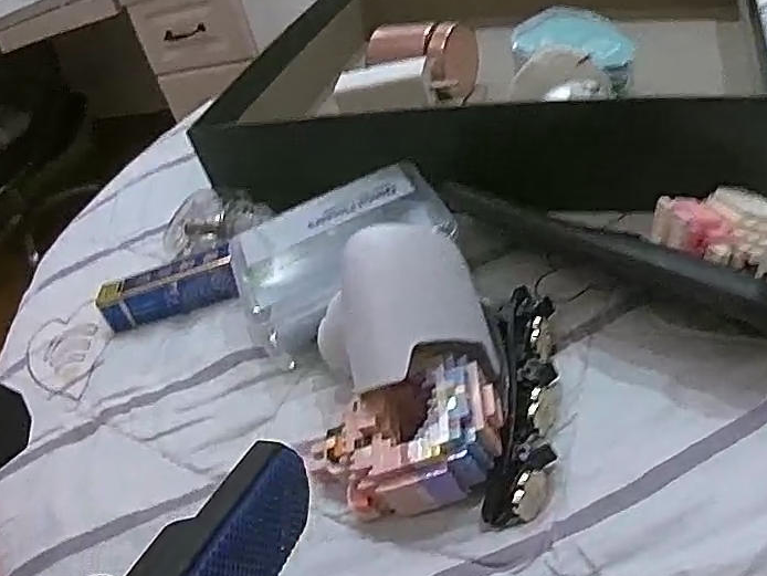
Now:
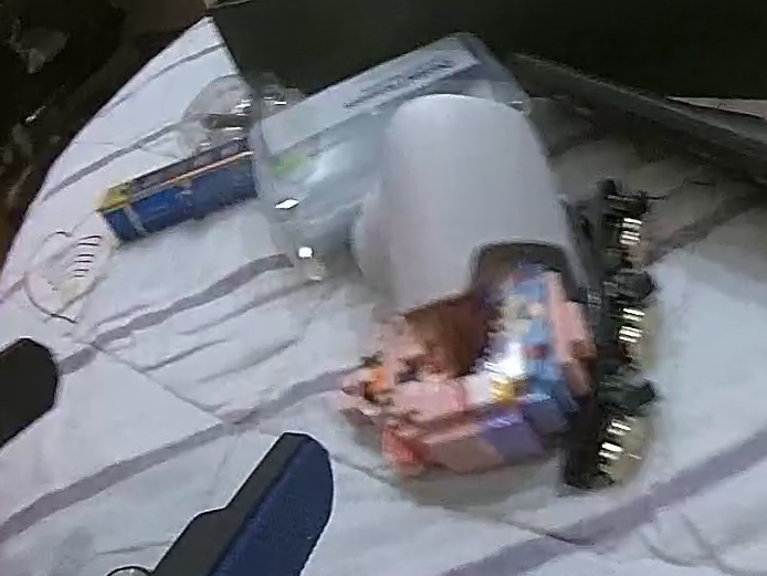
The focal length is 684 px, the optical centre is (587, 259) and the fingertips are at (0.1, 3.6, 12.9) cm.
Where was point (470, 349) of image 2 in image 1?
[411, 421]
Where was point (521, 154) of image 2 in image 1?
[449, 270]
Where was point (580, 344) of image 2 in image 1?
[496, 416]
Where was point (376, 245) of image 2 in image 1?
[336, 342]
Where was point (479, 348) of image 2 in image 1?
[418, 420]
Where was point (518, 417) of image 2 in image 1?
[448, 471]
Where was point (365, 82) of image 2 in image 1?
[324, 204]
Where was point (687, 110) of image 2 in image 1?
[581, 231]
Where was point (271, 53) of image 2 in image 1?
[242, 173]
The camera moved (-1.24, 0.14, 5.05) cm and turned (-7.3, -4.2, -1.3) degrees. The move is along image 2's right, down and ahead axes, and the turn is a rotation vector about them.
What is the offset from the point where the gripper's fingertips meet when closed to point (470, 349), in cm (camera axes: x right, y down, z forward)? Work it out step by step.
Same point in image 1: (411, 421)
Lens distortion: too large to triangulate
Estimated depth ≈ 15.7 cm
Right of the camera = (x − centre x) × depth ÷ focal length = (470 − 587) × 15.7 ÷ 684 = -2.7 cm
Down from the camera = (y − centre y) × depth ÷ focal length = (349 − 259) × 15.7 ÷ 684 = 2.1 cm
Offset = (right, down, depth) − fingertips = (-2.7, 2.1, 15.7) − (0.1, 3.6, 12.9) = (-2.8, -1.5, 2.8) cm
Between the fingers? no
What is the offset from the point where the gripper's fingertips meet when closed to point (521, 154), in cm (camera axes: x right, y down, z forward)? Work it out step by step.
Same point in image 1: (449, 270)
Lens distortion: too large to triangulate
Estimated depth ≈ 17.2 cm
Right of the camera = (x − centre x) × depth ÷ focal length = (521 − 587) × 17.2 ÷ 684 = -1.7 cm
Down from the camera = (y − centre y) × depth ÷ focal length = (154 − 259) × 17.2 ÷ 684 = -2.6 cm
Offset = (right, down, depth) − fingertips = (-1.7, -2.6, 17.2) − (0.1, 3.6, 12.9) = (-1.8, -6.2, 4.3) cm
Between the fingers? no
